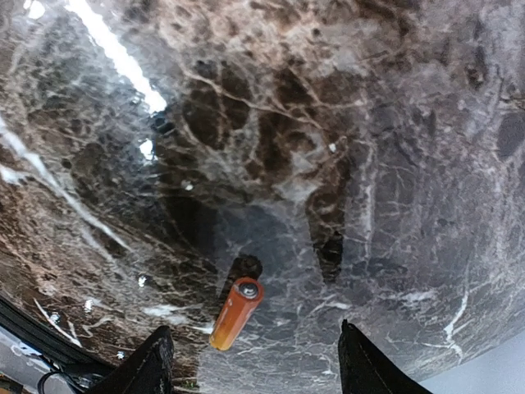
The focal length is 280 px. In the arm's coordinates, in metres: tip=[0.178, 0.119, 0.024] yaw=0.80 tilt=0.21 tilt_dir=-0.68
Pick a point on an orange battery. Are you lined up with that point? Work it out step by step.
Orange battery: pixel (247, 293)
Spot straight below the gripper: (255, 310)
Error right in the image ~ -0.002 m
Error up in the image ~ 0.022 m
Image right, in the arm's axes = (cos(yaw), sin(yaw)) = (cos(0.80), sin(0.80)) = (0.697, 0.717)
Image up, in the arm's axes = (-sin(yaw), cos(yaw)) = (-0.717, 0.697)
Move = error right * image right + error up * image up = -0.002 * (0.697, 0.717) + 0.022 * (-0.717, 0.697) = (-0.017, 0.014) m
Goal = tip + move = (0.178, 0.119) + (-0.017, 0.014) = (0.161, 0.133) m
Distance to move = sqrt((-0.017)**2 + 0.014**2) = 0.022 m
Lined up (within 0.02 m)? 0.022 >= 0.02, so no
